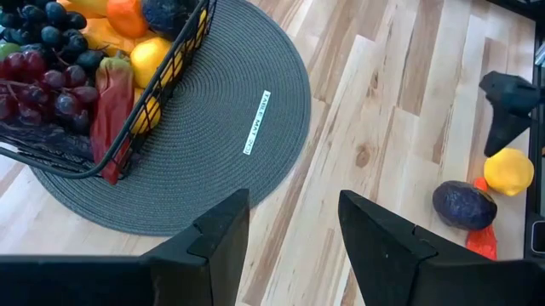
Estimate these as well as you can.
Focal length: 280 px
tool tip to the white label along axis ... 24.9 centimeters
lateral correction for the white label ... left
